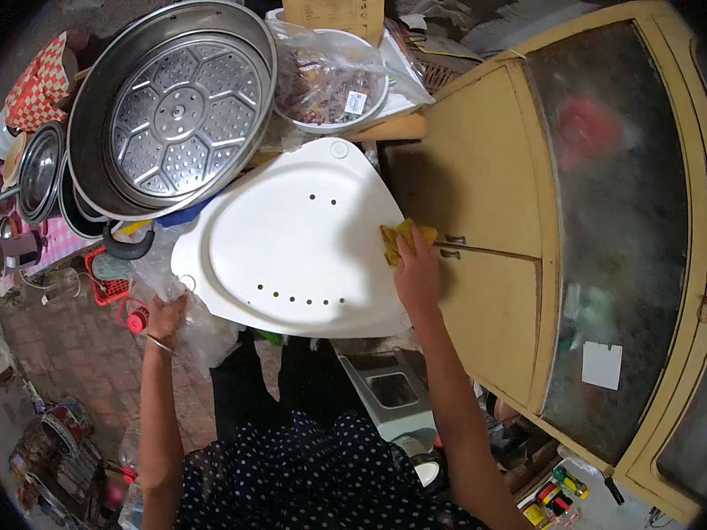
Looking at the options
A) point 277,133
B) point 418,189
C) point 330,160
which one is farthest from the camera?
point 418,189

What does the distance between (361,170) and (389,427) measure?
2.715 ft

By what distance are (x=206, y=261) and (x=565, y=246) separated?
664mm

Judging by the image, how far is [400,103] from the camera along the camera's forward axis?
18.07 inches

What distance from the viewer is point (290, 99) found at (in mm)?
375

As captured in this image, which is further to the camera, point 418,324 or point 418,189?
point 418,189

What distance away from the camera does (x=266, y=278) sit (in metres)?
0.467

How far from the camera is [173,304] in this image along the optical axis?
0.361 metres

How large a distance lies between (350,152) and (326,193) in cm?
8.5

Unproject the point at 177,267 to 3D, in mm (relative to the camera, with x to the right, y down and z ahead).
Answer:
(-295, 2, 387)

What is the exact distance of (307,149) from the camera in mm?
421

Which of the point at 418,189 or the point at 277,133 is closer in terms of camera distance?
the point at 277,133

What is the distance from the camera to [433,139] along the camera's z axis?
77.6 centimetres

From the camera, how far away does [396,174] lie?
1003mm

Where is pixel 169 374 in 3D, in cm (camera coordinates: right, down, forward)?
(-26.9, 15.4, 30.3)

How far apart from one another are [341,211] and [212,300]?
0.277 meters

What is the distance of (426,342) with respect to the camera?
1.268 feet

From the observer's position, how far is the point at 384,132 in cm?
57.0

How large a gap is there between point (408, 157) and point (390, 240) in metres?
0.567

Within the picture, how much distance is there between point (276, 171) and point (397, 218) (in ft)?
0.753

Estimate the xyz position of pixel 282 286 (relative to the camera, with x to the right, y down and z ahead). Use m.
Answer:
(-0.128, 0.037, 0.479)

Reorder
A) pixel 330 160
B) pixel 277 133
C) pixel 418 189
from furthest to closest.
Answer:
pixel 418 189, pixel 330 160, pixel 277 133
